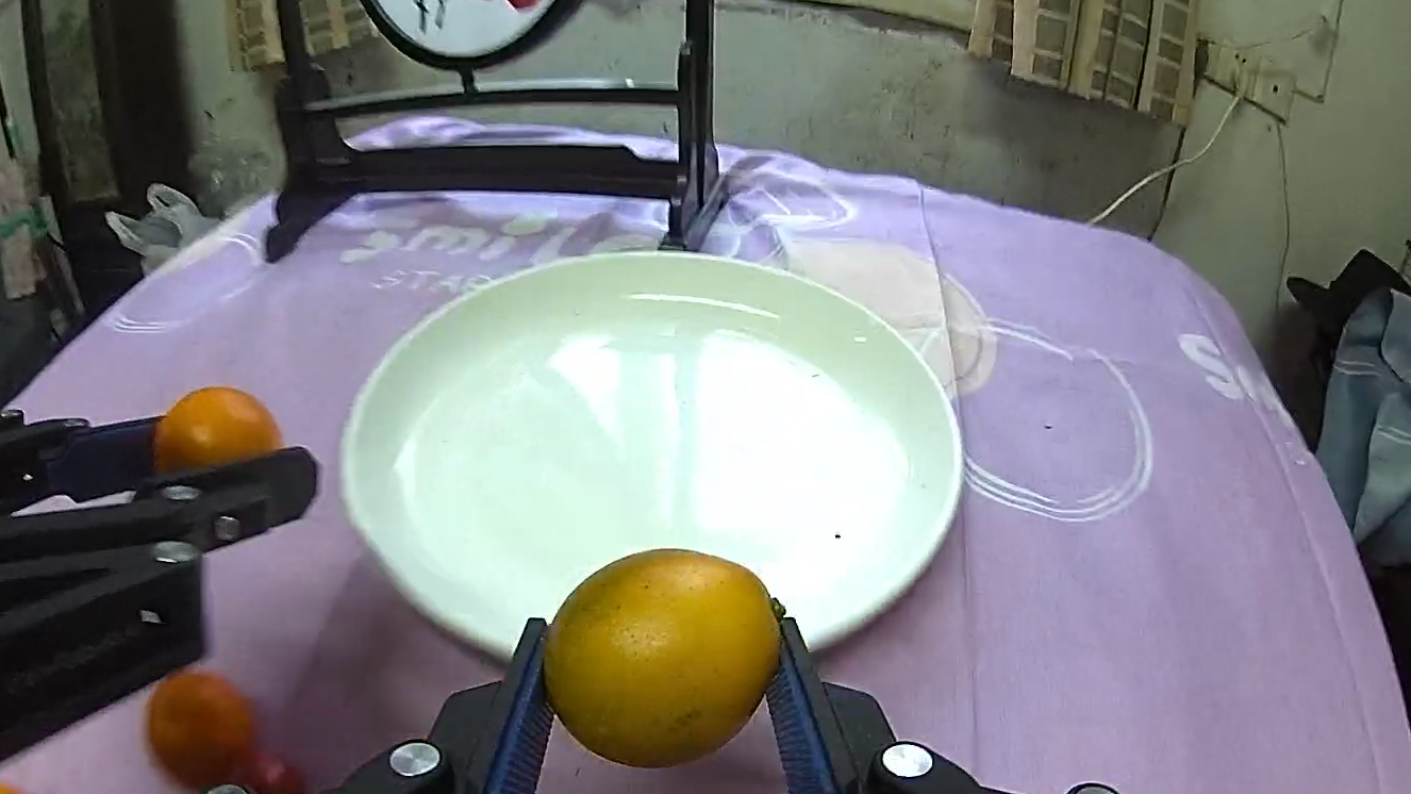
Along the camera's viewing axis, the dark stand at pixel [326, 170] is 18.6 inches out.
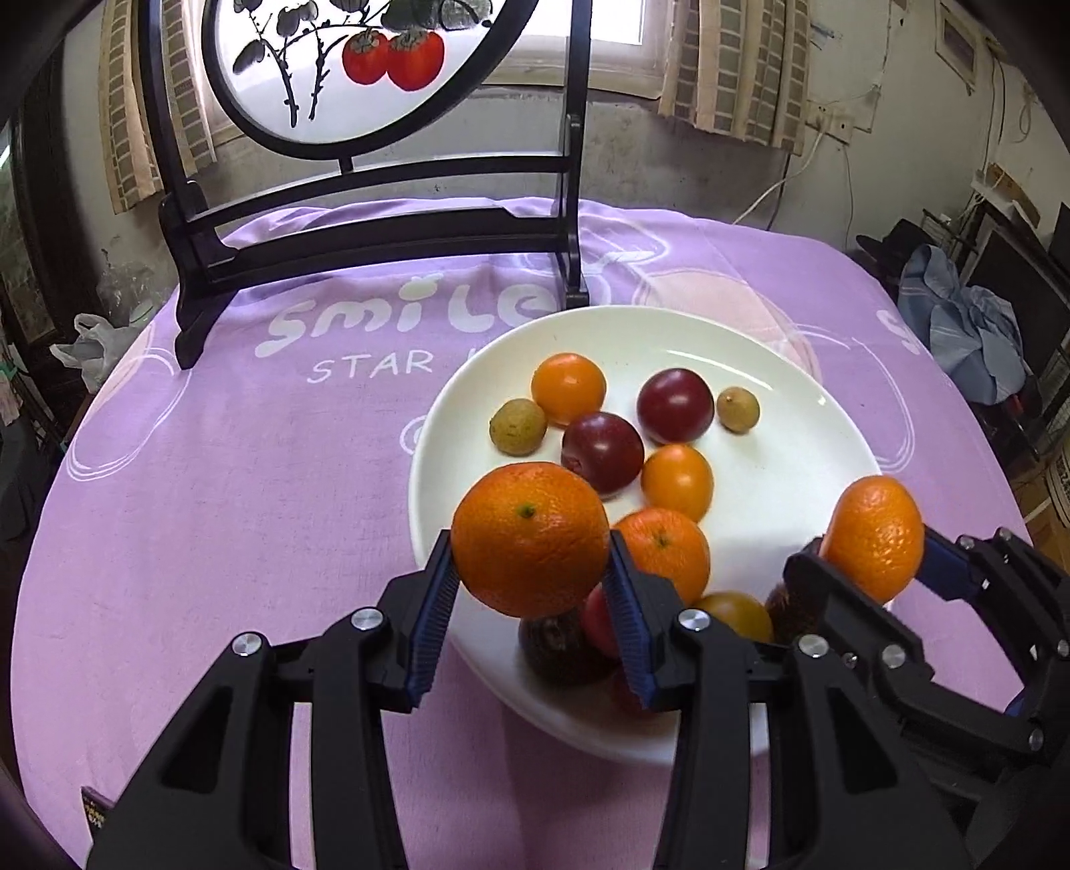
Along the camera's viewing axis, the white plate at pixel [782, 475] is 8.1 inches out.
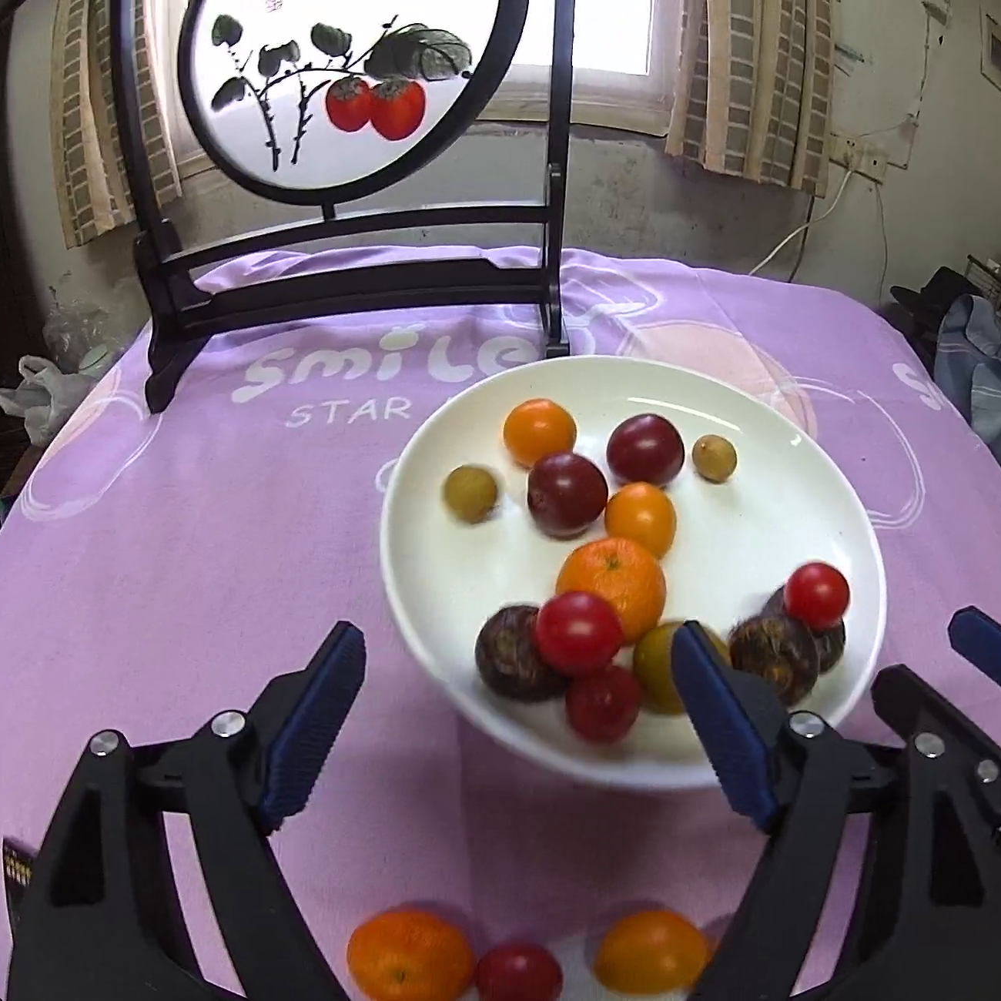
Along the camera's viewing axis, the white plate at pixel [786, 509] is 9.6 inches out.
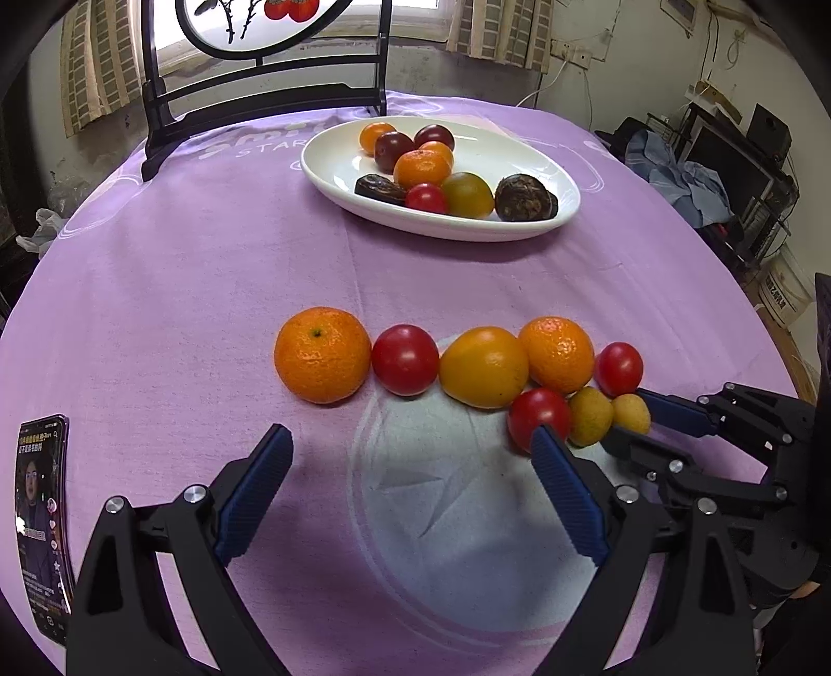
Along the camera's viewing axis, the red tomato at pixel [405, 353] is 5.4 inches out.
